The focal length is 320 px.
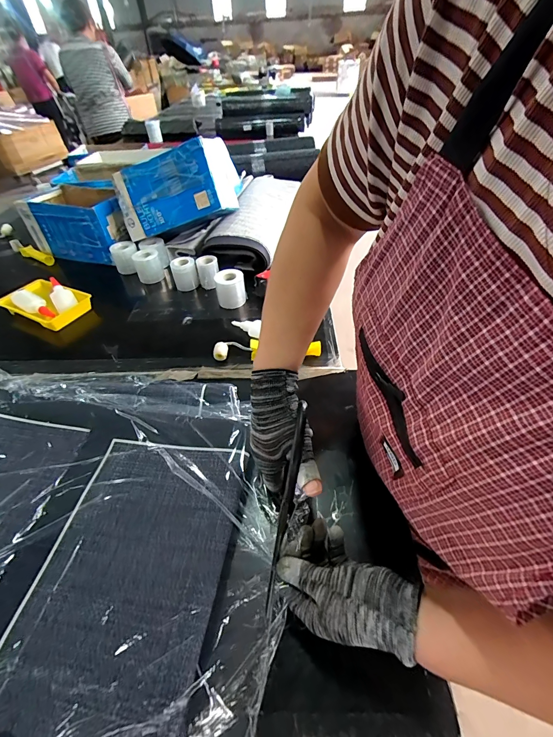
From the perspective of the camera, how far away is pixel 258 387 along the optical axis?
0.363m

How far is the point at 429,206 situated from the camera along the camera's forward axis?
0.218m

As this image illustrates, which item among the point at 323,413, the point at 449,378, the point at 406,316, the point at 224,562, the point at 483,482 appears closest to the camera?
the point at 483,482

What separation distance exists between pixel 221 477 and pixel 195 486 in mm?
33

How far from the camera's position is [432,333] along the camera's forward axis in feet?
0.754

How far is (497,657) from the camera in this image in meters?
0.229

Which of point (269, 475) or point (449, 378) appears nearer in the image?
point (449, 378)

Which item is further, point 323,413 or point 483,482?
point 323,413

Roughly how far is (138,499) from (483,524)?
0.371 meters

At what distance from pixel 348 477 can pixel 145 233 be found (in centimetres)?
76.0

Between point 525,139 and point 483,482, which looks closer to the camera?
point 525,139

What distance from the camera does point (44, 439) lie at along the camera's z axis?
0.468 metres

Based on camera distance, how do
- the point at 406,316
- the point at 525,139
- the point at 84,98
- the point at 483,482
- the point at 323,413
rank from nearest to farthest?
the point at 525,139 < the point at 483,482 < the point at 406,316 < the point at 323,413 < the point at 84,98

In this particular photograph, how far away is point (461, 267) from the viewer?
0.202m

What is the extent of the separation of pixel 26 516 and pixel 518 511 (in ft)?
1.647

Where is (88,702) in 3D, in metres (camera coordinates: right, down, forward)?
(-0.163, 0.291, 0.281)

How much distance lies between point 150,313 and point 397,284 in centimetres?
61.3

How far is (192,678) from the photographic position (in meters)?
0.283

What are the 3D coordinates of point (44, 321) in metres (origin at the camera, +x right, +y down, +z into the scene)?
(-0.474, -0.096, 0.658)

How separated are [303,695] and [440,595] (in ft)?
0.541

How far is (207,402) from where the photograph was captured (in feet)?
1.661

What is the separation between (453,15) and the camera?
182mm

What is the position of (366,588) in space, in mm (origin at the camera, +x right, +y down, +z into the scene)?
(78, 190, 279)
